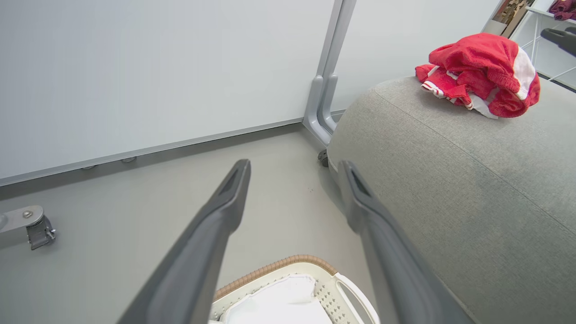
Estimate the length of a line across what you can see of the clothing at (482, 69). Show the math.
Physical span ≈ 13.2 cm
Edges: (467, 108), (496, 35)
Apparent span = √((496 − 467)² + (108 − 35)²) = 79 px
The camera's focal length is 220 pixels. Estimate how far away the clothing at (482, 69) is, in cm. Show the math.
Distance = focal length × physical span / apparent span = 220 × 13.2 / 79 = 36.8 cm
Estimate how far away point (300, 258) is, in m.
0.399
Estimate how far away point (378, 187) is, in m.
0.499
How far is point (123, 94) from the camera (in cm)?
50.0
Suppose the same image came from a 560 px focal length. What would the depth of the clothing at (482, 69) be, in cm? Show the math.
Distance = focal length × physical span / apparent span = 560 × 13.2 / 79 = 93.6 cm
